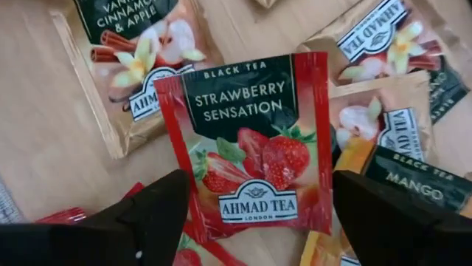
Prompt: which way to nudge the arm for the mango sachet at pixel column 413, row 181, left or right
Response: right

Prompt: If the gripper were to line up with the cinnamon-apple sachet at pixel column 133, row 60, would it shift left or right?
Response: left

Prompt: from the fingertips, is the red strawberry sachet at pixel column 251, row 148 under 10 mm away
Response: No

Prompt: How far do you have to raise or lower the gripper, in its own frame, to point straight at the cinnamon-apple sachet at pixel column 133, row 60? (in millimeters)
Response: up 49

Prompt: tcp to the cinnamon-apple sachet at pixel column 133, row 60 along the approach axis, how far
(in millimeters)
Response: 15

